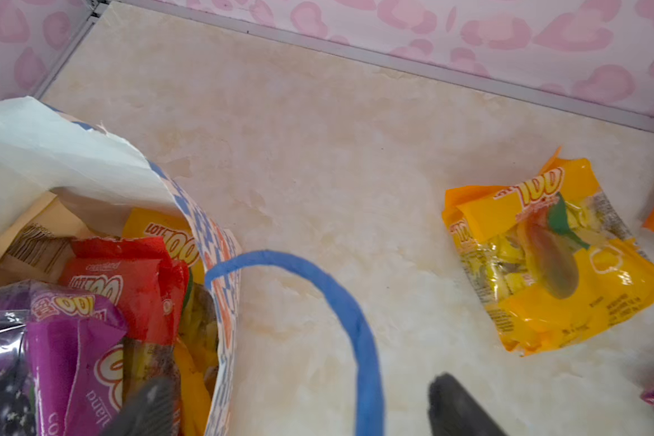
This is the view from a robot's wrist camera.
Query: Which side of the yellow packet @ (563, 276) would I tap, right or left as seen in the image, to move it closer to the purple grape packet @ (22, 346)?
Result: Right
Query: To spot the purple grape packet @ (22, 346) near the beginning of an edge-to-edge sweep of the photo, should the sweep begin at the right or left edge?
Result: Left
